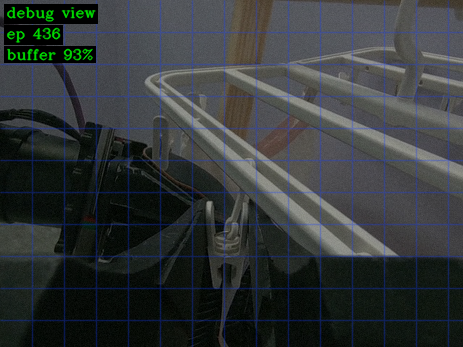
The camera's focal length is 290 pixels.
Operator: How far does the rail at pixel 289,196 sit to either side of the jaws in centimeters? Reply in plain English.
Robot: My estimate is 2.8 cm to the right.
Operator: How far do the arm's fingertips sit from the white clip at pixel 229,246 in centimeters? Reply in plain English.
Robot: approx 2.1 cm
